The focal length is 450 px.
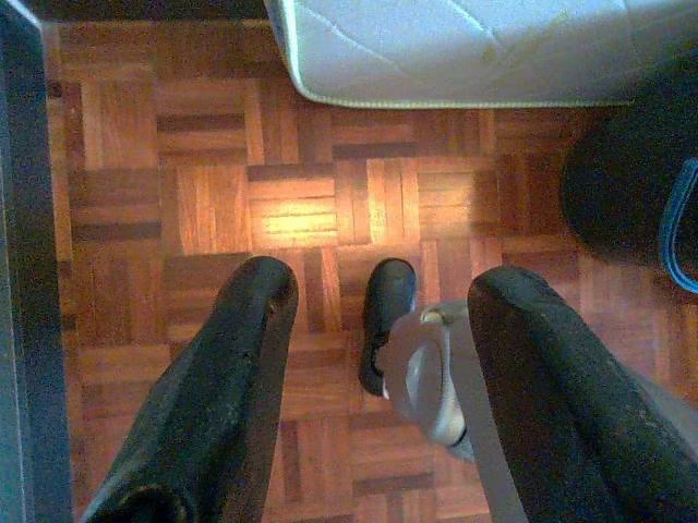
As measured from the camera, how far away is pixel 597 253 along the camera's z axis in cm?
65.3

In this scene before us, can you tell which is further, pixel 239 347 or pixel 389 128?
pixel 389 128

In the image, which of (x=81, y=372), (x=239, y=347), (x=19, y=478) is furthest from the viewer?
(x=81, y=372)

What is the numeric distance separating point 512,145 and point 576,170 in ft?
0.321

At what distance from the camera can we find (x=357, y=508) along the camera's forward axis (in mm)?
661

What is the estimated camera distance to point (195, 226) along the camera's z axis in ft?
2.086

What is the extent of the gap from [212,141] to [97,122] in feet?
0.536

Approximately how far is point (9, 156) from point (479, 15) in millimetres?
575

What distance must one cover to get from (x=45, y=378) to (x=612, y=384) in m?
0.709

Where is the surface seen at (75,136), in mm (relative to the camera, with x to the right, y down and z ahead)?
(-396, -179, 622)

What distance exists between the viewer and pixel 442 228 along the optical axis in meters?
0.659

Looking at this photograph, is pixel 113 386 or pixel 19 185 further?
pixel 113 386

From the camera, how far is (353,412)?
656mm

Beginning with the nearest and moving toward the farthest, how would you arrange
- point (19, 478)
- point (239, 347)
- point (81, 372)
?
1. point (239, 347)
2. point (19, 478)
3. point (81, 372)

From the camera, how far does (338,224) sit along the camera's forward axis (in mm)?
648

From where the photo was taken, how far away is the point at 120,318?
2.076ft

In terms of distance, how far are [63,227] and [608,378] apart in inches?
28.20

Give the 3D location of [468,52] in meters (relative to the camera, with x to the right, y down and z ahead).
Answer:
(0.126, -0.231, 0.483)

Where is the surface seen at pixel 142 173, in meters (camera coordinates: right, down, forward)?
(-0.303, -0.128, 0.630)

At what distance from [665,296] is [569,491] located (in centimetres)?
78.2

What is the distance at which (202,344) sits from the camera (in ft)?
0.225

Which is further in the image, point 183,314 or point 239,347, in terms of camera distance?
point 183,314

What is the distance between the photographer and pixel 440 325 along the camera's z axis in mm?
288
